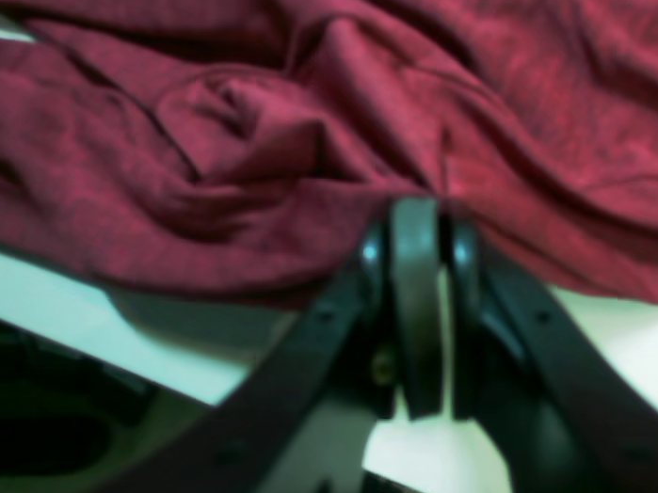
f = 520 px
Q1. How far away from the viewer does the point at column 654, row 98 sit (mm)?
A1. 151 mm.

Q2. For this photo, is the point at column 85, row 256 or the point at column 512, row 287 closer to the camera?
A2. The point at column 512, row 287.

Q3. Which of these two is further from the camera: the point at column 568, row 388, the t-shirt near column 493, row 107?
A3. The t-shirt near column 493, row 107.

